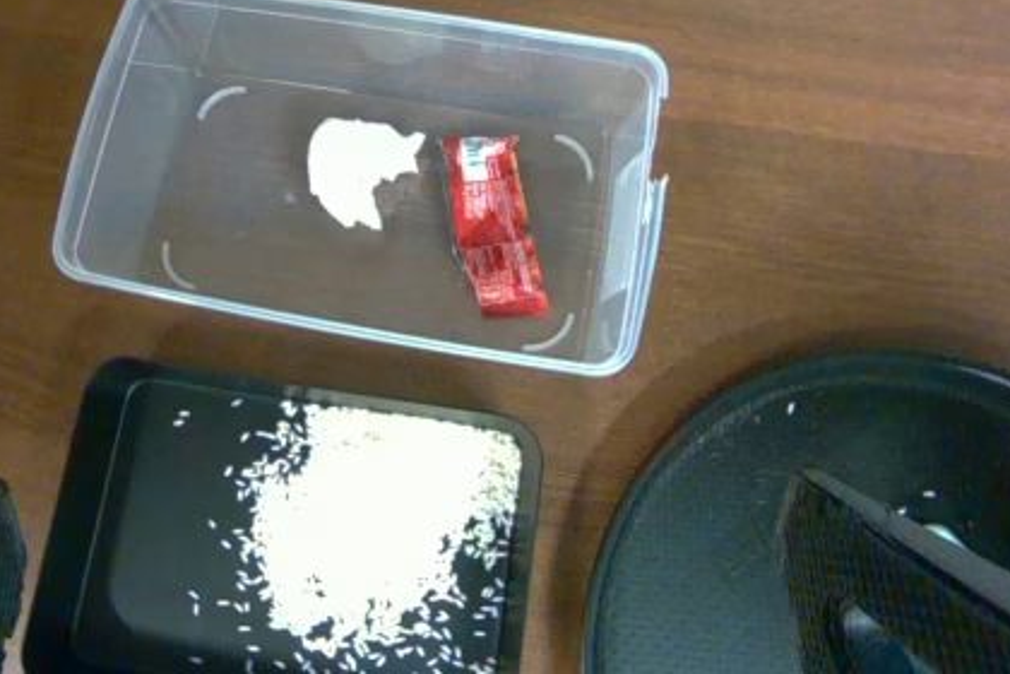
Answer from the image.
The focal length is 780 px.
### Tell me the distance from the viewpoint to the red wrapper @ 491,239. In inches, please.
The red wrapper @ 491,239 sits about 19.6 in away.

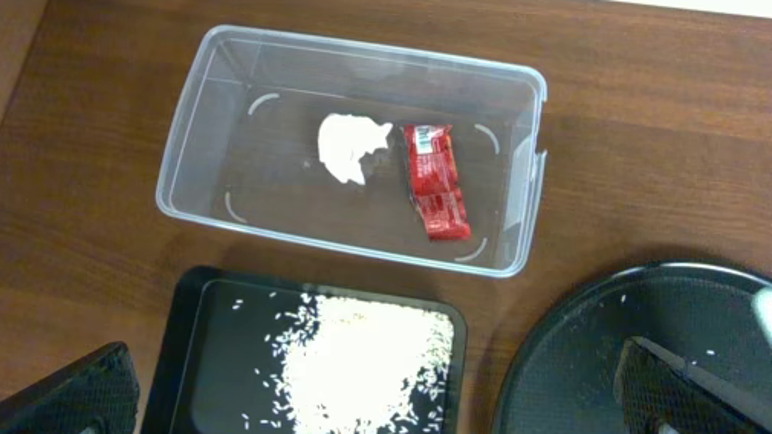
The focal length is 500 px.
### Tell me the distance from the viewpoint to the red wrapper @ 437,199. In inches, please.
The red wrapper @ 437,199 sits about 19.5 in away.

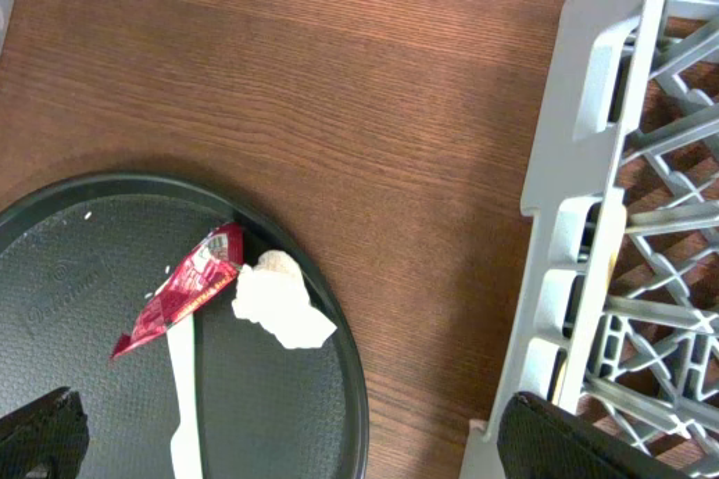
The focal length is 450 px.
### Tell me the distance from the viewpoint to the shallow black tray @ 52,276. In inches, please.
The shallow black tray @ 52,276 sits about 14.4 in away.

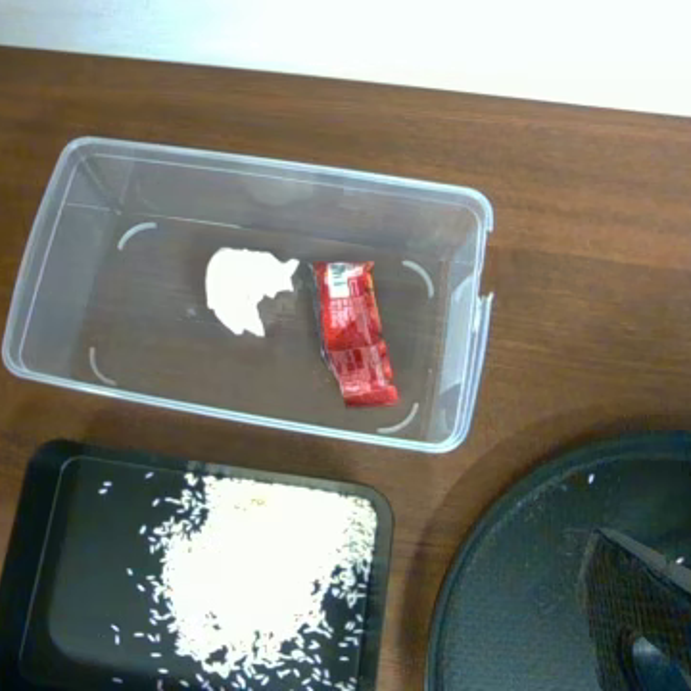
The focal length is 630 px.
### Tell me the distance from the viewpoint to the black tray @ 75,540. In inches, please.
The black tray @ 75,540 sits about 18.9 in away.

